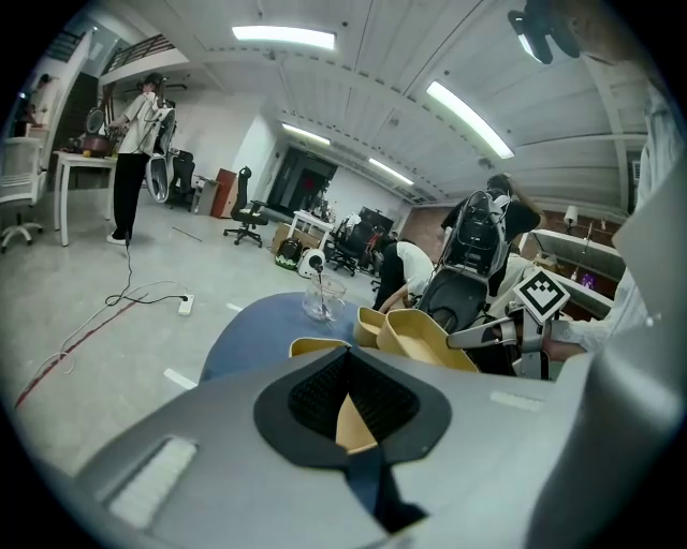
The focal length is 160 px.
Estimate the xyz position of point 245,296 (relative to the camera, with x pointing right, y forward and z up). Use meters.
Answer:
(-0.853, 1.245, -0.223)

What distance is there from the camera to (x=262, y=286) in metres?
1.502

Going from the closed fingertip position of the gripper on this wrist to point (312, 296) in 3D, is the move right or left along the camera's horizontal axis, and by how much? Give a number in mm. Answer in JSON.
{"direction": "left", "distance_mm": 83}

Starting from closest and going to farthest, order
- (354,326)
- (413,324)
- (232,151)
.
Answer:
(413,324), (354,326), (232,151)

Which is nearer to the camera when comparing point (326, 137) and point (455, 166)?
point (455, 166)

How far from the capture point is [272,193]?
15.275 feet

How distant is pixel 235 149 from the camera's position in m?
2.335

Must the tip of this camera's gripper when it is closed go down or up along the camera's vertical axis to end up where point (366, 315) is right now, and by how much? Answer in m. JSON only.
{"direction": "down", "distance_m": 0.074}

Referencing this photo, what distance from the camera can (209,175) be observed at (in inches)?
93.95

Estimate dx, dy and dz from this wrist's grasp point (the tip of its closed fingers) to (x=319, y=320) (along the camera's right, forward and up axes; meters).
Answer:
(-0.069, 0.258, -0.064)

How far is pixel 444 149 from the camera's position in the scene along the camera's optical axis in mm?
2120

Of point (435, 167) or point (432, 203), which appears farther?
point (432, 203)

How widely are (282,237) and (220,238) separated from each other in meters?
0.922

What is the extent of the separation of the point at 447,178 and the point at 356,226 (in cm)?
233.2

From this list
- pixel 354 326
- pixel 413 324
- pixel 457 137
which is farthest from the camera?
pixel 457 137

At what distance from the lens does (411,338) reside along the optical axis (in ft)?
0.879

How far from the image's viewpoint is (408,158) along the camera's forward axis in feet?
9.867

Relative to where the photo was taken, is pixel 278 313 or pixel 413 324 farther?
pixel 278 313

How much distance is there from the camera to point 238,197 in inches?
78.27

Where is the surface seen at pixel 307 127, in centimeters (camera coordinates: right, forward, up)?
(-87.8, 297.6, 332.5)

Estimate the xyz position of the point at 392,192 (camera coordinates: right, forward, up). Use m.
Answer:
(1.452, 4.651, 2.425)

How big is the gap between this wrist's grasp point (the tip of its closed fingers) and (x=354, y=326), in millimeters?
281

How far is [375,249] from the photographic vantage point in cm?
379.7

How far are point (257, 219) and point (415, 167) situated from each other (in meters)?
3.561

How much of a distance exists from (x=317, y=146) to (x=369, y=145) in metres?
1.696

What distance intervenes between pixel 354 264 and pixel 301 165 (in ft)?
12.131

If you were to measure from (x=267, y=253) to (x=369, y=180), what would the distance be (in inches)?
150.87
